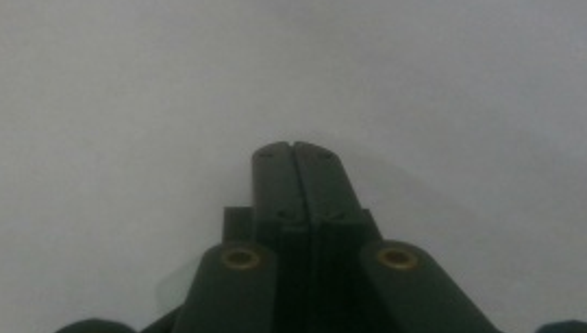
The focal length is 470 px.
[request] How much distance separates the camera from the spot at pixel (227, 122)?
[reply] Its depth is about 12.9cm.
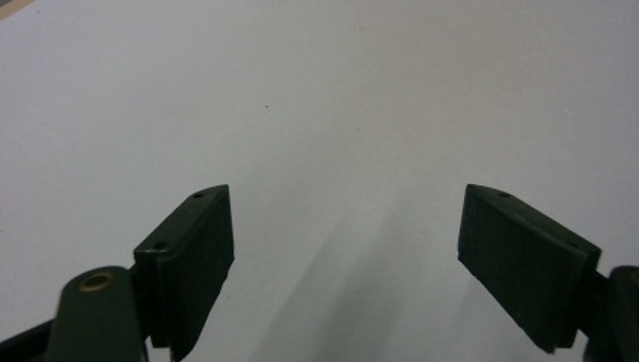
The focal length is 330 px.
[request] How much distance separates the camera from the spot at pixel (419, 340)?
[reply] Its depth is about 12.4cm.
